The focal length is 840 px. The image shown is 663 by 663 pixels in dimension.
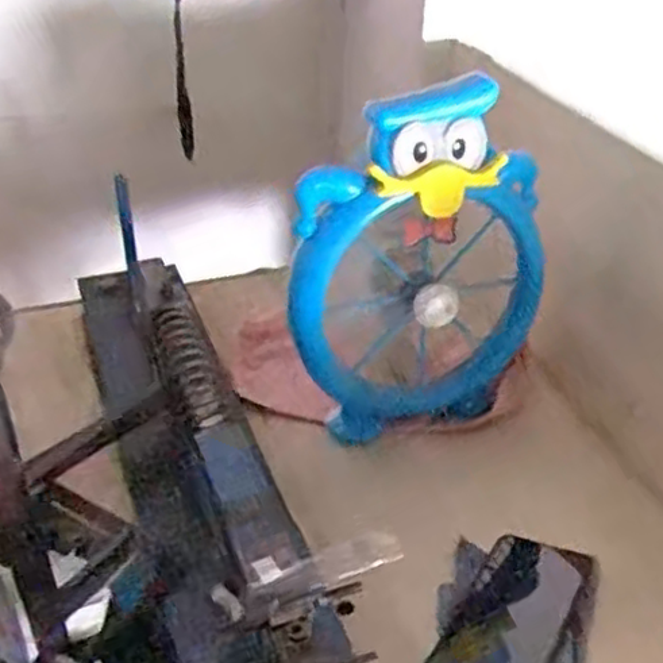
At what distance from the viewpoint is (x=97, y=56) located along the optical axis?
1199 mm

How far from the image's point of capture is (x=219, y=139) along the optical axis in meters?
1.467

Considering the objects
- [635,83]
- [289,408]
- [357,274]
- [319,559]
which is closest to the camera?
[319,559]

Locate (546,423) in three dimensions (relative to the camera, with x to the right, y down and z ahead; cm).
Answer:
(19.7, 8.4, 74.8)

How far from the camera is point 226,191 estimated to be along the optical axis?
4.962 ft

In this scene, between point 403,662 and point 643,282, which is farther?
point 643,282

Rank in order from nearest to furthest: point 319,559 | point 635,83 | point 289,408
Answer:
point 319,559 < point 289,408 < point 635,83

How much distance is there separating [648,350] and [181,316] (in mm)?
402

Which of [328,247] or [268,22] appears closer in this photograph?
[328,247]

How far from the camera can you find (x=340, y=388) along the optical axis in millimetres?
745

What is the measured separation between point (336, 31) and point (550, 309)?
73.1 cm

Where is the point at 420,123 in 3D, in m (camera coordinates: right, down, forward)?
(0.069, -0.158, 0.634)

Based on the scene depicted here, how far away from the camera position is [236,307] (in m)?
0.936

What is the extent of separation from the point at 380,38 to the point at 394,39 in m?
0.036

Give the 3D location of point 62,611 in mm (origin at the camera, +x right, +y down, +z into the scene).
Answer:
(-147, 155, 488)

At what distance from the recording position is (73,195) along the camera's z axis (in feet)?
4.485

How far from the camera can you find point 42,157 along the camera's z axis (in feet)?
4.266

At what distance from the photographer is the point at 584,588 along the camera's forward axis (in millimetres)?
613

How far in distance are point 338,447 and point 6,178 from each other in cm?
80.4

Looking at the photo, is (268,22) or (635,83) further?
(635,83)

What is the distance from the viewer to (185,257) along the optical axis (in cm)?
146.1

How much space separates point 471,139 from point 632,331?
0.236 meters

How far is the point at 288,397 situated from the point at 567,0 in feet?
2.494
